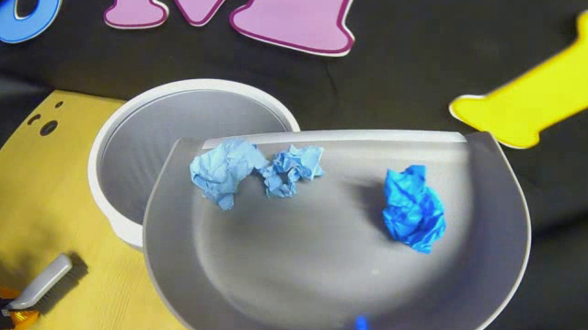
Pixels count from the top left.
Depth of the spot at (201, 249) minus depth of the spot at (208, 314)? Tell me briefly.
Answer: by 40mm
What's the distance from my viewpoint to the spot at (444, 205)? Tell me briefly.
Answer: About 154mm from the camera.
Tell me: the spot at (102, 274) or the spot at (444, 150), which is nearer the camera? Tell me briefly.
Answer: That would be the spot at (444, 150).
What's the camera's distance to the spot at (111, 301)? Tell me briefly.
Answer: I'd estimate 341mm.
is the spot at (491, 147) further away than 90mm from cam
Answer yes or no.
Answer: yes
